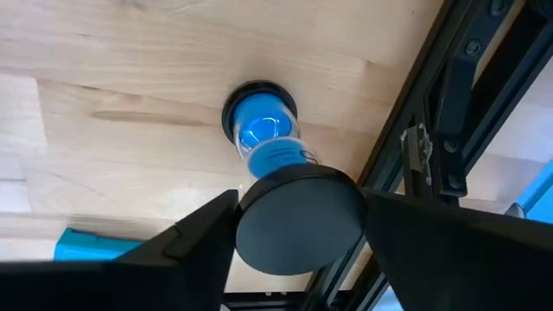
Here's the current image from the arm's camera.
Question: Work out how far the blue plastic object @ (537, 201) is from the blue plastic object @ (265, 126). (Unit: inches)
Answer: Approximately 11.9 inches

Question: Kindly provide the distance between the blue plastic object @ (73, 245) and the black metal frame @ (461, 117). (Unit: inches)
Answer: Approximately 10.1 inches

